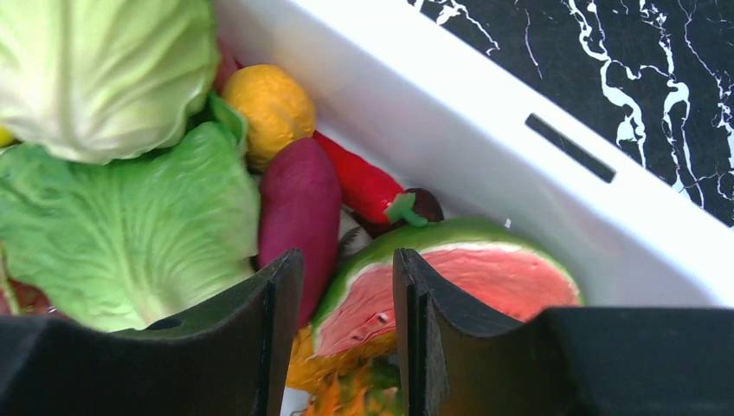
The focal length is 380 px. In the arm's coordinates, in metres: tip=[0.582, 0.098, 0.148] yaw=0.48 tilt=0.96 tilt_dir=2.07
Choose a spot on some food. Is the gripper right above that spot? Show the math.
Food: at (263, 93)
Going straight down, the gripper lands at: (352, 251)
Error right in the picture ~ -0.046 m
Error up in the picture ~ 0.084 m
Picture right, in the arm's axes = (cos(yaw), sin(yaw)) = (cos(0.48), sin(0.48)) = (0.887, 0.462)
Picture up, in the arm's axes = (-sin(yaw), cos(yaw)) = (-0.462, 0.887)
Move = error right * picture right + error up * picture up = -0.046 * (0.887, 0.462) + 0.084 * (-0.462, 0.887) = (-0.080, 0.053) m
Target = tip + move = (0.582, 0.098) + (-0.080, 0.053) = (0.502, 0.151) m
Length of the move = sqrt((-0.080)**2 + 0.053**2) = 0.096 m
Lined up (within 0.02 m)? 0.096 >= 0.02, so no
